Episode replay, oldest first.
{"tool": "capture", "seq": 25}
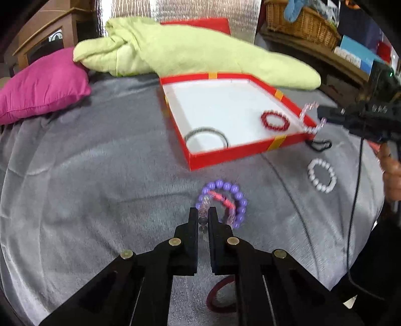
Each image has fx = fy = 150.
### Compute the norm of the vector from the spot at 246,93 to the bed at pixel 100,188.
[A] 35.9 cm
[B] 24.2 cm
[A]

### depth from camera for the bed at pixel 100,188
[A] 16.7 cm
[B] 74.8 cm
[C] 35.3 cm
[A]

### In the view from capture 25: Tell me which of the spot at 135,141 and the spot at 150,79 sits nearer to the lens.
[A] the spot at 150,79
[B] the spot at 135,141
[B]

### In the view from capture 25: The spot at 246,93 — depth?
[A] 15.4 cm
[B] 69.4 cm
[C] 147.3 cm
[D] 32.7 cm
[D]

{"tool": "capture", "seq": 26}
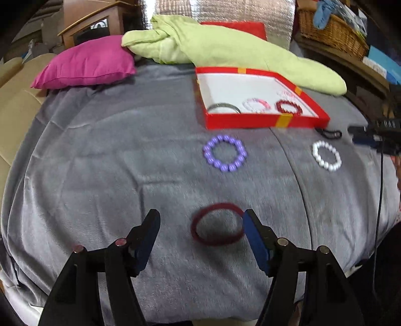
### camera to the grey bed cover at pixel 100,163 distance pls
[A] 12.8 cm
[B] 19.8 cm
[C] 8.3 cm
[B]

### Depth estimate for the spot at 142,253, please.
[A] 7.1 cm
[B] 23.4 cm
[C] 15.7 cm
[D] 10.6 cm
[A]

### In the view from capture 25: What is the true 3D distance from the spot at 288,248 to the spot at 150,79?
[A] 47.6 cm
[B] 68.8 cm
[A]

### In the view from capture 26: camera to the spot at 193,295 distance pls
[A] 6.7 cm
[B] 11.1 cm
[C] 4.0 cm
[B]

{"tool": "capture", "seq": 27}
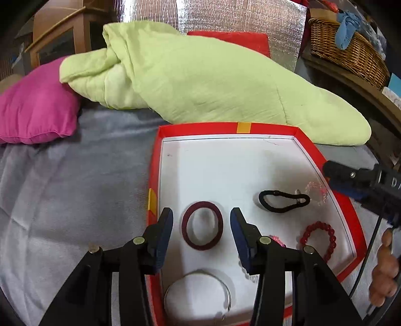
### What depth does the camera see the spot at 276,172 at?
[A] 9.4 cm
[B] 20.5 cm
[B]

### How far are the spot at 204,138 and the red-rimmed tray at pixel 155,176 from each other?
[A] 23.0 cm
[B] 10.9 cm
[B]

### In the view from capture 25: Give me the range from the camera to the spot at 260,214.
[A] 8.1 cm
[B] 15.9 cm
[B]

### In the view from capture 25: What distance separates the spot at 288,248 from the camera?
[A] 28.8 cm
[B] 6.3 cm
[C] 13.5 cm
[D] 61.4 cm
[C]

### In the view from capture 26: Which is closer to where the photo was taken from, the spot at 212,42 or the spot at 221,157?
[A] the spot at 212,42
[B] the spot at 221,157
[B]

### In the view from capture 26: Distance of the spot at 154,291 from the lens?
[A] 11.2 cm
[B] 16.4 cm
[A]

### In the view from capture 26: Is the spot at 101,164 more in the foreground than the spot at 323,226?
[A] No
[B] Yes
[A]

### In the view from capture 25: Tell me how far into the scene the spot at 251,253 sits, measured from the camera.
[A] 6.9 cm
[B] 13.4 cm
[A]

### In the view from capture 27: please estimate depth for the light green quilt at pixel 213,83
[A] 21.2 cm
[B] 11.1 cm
[A]

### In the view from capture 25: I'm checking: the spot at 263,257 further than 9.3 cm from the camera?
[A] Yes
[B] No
[B]

